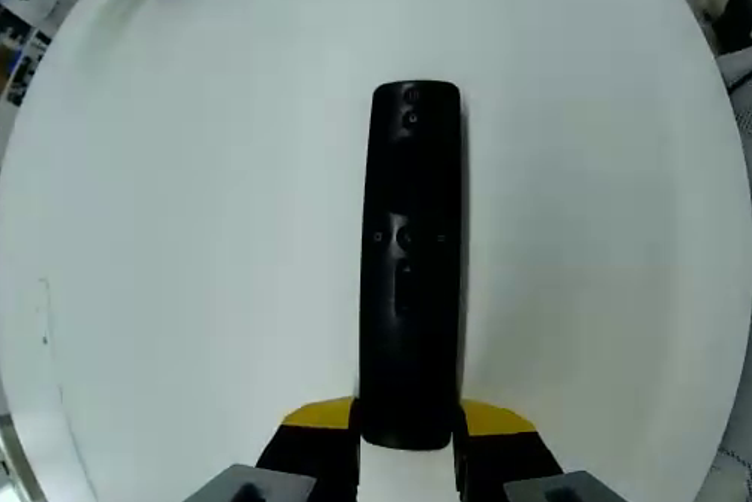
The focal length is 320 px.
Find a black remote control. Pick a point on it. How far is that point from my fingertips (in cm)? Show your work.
Where the fingertips would meet: pixel (406, 365), depth: about 12.4 cm
Black remote control: pixel (411, 268), depth: about 11.3 cm
Ahead = object depth - fingertip depth = 11.3 - 12.4 = -1.1 cm
Right of the fingertips: about 0.2 cm
Down from the fingertips: about -4.2 cm
Straight-line distance = sqrt(ahead^2 + right^2 + down^2) = sqrt((-1.1)^2 + 0.2^2 + (-4.2)^2) = 4.3 cm
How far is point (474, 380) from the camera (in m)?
0.122
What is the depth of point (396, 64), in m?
0.134
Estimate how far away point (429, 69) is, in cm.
13.3
